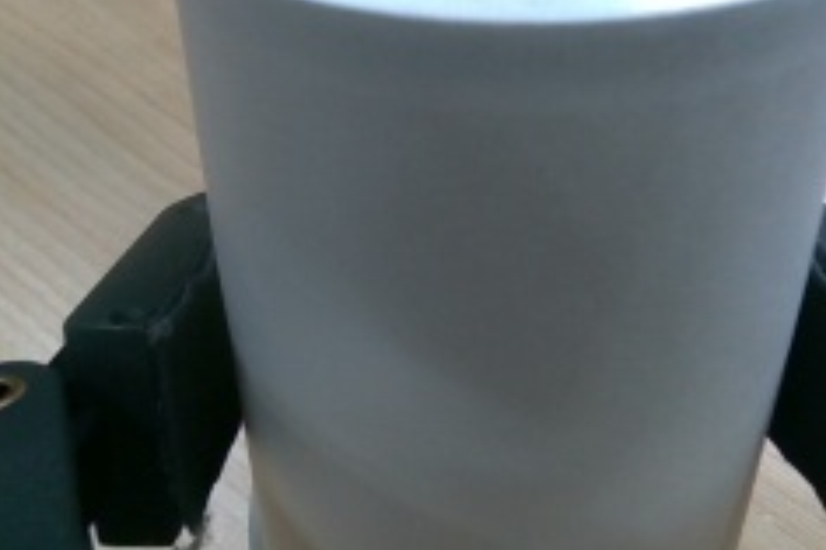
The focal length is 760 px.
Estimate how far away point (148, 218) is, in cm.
20.4
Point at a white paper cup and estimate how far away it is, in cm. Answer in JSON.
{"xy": [547, 415], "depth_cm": 5.8}
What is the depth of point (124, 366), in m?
0.06
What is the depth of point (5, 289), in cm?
17.9
